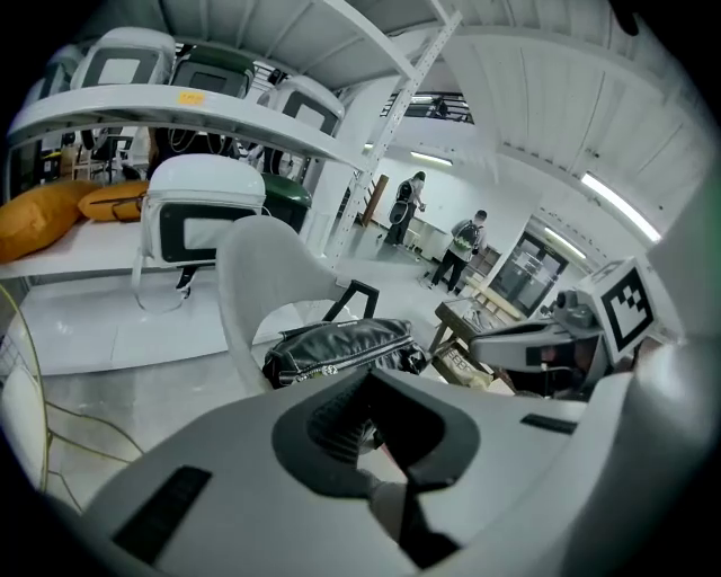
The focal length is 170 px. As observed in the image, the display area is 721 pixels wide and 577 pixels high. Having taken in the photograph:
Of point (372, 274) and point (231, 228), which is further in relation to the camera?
point (372, 274)

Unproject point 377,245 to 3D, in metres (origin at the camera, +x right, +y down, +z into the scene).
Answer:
(0.286, -0.776, 3.072)

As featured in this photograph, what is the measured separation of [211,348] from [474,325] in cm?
118.5

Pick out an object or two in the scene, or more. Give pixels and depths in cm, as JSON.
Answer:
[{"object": "bag", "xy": [337, 347], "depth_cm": 22.3}]

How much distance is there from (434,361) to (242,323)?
0.954m

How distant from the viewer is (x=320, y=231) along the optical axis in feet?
2.258

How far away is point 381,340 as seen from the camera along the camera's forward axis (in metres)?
0.260

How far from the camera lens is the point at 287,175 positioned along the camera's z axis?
34.53 inches

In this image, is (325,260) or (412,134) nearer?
(325,260)

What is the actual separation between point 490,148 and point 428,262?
2587mm

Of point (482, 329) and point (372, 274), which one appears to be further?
point (372, 274)

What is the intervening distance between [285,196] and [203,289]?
72.1cm

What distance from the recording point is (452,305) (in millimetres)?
767

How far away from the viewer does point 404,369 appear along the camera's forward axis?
260mm

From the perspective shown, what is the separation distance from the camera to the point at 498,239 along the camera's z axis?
3.082 m

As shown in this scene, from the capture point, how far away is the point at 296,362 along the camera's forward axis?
18.3 cm

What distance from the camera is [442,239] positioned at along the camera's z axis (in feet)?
11.733

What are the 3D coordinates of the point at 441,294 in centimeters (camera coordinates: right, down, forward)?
(142.6, 13.7, 292.5)
